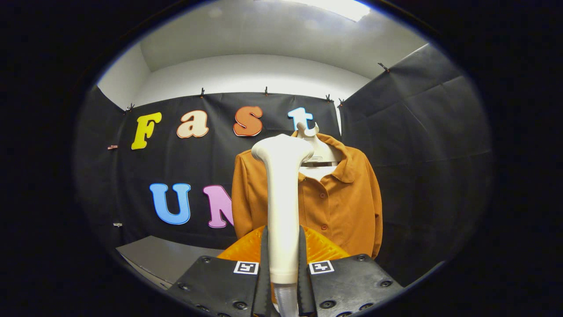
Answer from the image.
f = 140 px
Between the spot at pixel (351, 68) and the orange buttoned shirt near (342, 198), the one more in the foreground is the orange buttoned shirt near (342, 198).
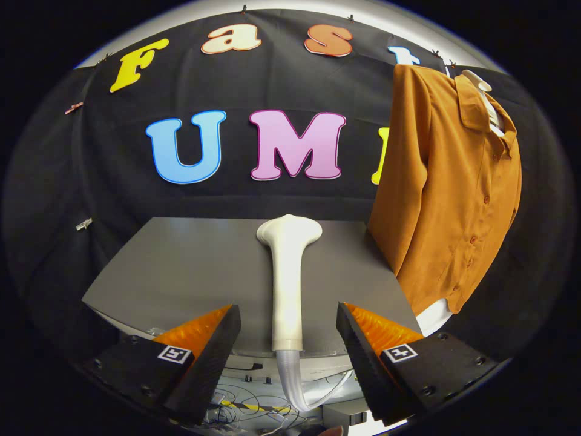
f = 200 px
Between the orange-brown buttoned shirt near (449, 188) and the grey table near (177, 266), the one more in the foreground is the orange-brown buttoned shirt.
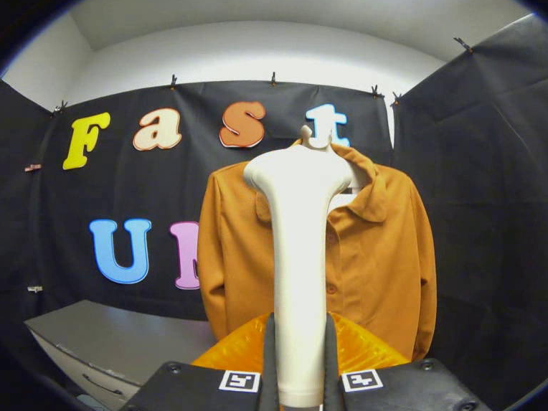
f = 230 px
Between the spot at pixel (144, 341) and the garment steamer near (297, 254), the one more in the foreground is the garment steamer near (297, 254).
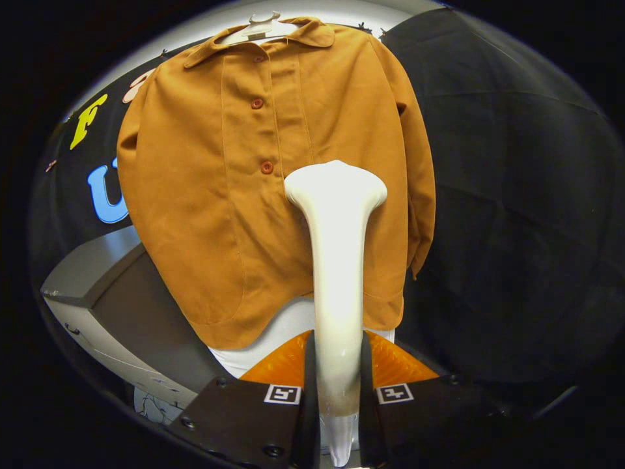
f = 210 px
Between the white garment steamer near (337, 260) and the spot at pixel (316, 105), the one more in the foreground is the white garment steamer near (337, 260).
